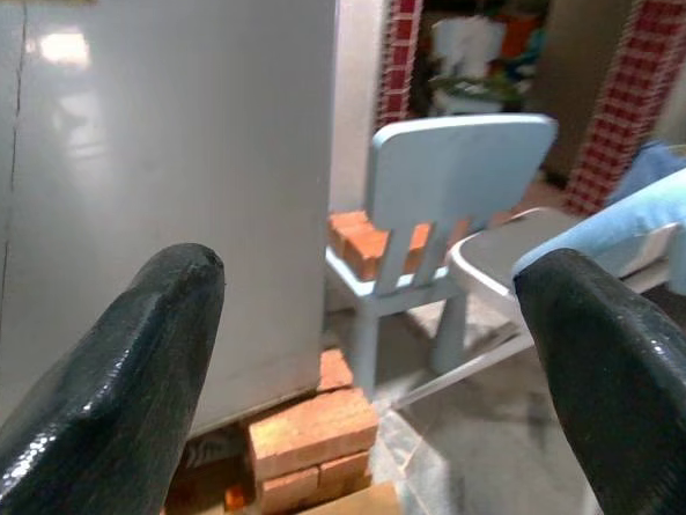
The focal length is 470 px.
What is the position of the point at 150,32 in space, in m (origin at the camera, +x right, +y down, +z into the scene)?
(-0.174, -0.203, 0.416)

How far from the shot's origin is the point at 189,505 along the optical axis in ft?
2.72

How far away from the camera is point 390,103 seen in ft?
3.41

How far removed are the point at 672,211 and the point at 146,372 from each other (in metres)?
0.62

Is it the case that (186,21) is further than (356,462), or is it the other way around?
(356,462)

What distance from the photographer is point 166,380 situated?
6.8cm

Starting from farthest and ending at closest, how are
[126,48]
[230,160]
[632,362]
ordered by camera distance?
[230,160] → [126,48] → [632,362]

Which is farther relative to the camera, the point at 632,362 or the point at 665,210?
the point at 665,210

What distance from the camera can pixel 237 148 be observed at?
0.51m

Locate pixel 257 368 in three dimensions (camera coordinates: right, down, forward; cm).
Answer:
(-13.0, 16.7, 70.5)

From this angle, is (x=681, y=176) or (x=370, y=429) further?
(x=370, y=429)

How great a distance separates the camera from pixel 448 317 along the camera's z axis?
1072 mm

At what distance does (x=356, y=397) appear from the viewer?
32.49 inches

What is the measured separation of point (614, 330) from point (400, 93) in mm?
1037

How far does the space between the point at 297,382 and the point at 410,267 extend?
33.4 centimetres

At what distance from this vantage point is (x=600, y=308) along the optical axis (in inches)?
3.03

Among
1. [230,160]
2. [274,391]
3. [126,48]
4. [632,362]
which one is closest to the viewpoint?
[632,362]

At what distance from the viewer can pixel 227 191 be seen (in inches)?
20.98

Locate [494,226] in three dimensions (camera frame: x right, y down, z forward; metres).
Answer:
(0.301, -0.062, 0.935)

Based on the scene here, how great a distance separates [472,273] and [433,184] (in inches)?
6.52

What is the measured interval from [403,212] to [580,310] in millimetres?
716

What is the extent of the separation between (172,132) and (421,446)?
80.1cm

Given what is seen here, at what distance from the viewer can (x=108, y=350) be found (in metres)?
0.06
